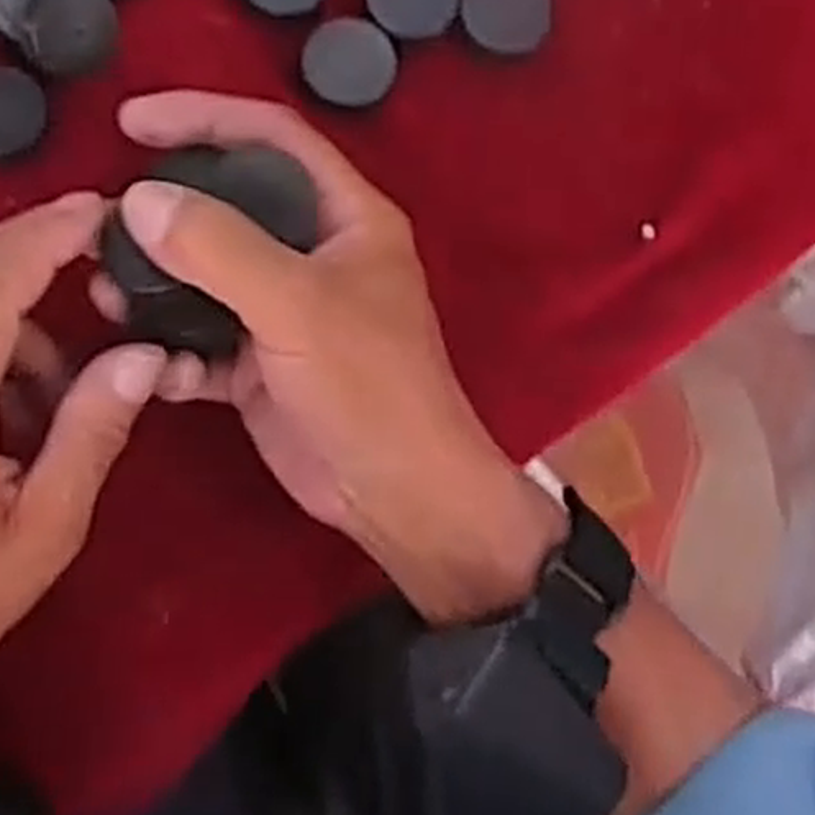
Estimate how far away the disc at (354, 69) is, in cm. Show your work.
Edge pixels: (299, 63), (398, 63)
Real size: about 3.5 cm
Size in pixels = 398 - 299 = 99 px
Focal length: about 1290 px
Distance from the camera = focal length * real size / size in pixels = 1290 * 3.5 / 99 = 45.6 cm
